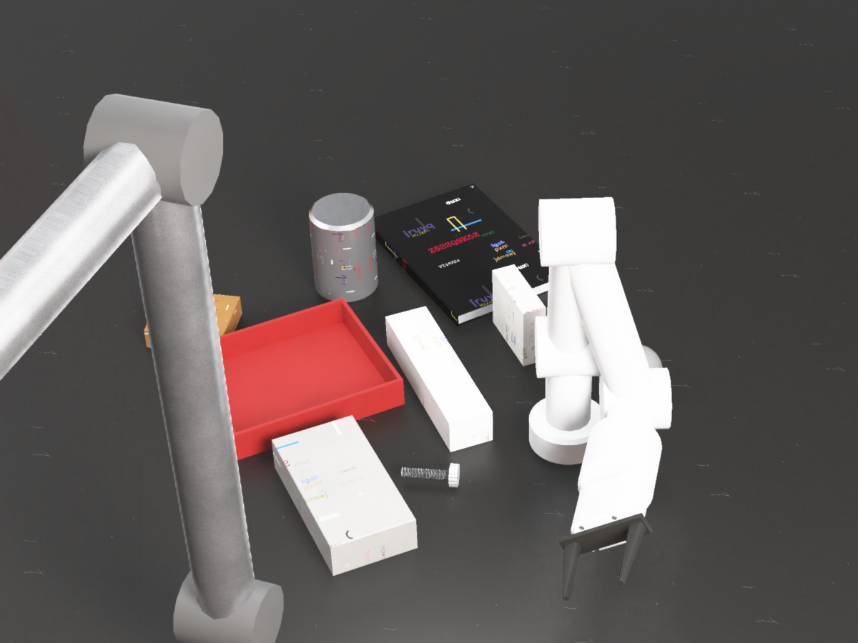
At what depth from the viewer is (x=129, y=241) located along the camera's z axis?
2.19 m

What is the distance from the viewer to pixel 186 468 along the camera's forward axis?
1414 millimetres

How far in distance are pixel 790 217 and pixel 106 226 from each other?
46.89 inches

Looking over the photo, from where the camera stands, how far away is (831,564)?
1.73m

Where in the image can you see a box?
[516, 311]

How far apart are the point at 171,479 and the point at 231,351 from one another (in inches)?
7.79

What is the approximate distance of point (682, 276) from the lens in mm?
2098

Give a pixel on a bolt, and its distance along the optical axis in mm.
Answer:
(435, 474), 1828 mm

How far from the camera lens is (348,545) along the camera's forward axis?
1.72m

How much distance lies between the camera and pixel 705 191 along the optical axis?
2.23 meters

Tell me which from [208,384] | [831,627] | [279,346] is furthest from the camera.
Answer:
[279,346]

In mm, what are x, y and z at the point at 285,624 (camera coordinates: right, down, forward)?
(-135, 286, 1694)

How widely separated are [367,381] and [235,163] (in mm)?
482

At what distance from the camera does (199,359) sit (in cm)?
134.4

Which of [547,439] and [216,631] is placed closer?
[216,631]

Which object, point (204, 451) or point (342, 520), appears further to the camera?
point (342, 520)

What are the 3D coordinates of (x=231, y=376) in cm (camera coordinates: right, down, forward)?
(-21.8, 6.0, 197.8)

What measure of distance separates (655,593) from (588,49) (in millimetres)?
1031

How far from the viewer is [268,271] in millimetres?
2132
